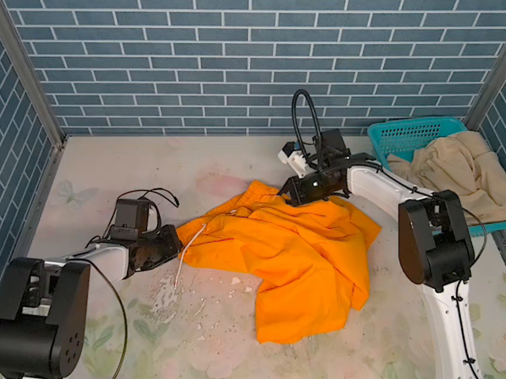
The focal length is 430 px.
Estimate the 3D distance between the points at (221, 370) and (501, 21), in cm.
100.5
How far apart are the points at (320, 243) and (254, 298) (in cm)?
19.0
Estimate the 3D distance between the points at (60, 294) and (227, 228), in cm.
49.4
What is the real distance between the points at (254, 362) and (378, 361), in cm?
24.5
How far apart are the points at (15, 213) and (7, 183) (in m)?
0.087
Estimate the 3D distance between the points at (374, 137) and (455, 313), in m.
0.561
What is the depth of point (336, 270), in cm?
88.6
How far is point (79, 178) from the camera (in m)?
1.148
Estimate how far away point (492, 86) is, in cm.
112.3
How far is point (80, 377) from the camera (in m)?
0.582
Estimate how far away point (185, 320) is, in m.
0.900
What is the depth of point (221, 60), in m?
1.089
